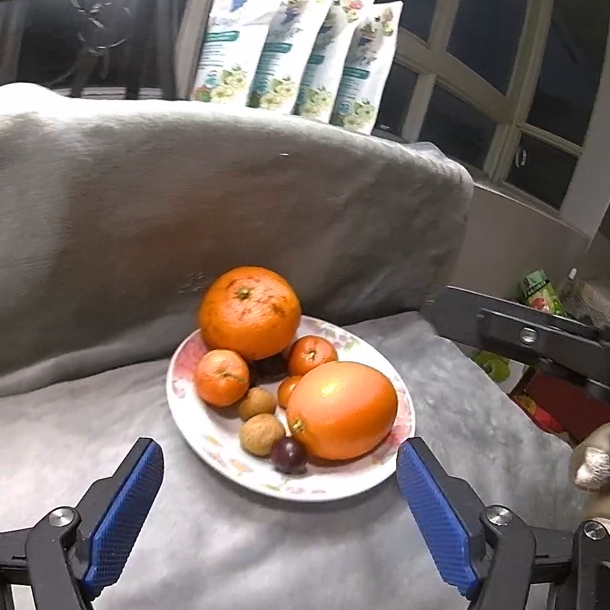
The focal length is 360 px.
If the large rough-skinned orange at pixel (250, 312) and the smooth large orange at pixel (342, 410) traded places, would the smooth large orange at pixel (342, 410) end up to the right or left of the large rough-skinned orange at pixel (250, 312)?

Left.

If the image were rotated 180 degrees, which side of the large rough-skinned orange at pixel (250, 312) would the smooth large orange at pixel (342, 410) be on, right or left?

Left.

